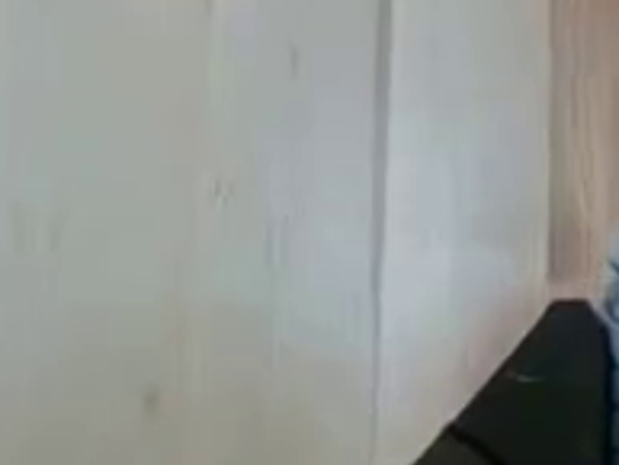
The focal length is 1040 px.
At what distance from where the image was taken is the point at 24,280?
9.13 inches

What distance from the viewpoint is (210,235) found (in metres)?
0.241

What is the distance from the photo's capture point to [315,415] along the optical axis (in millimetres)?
241

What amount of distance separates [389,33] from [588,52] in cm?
5.5

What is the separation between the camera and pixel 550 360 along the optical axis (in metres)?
0.088

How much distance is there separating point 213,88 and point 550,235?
90 mm

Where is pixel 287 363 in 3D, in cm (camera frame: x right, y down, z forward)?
(-0.4, 2.9, 24.1)

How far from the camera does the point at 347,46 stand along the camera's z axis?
25.3cm

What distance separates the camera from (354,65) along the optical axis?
0.829 ft

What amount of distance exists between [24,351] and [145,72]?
0.212 ft

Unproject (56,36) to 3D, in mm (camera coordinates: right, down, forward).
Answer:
(-53, -43, 239)

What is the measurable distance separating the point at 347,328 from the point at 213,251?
35mm

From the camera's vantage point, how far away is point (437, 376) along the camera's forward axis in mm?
248

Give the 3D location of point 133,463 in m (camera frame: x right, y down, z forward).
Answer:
(-0.035, 0.048, 0.232)

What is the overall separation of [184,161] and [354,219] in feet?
0.133

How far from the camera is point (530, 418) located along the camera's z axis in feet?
0.252

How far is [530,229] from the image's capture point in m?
0.258
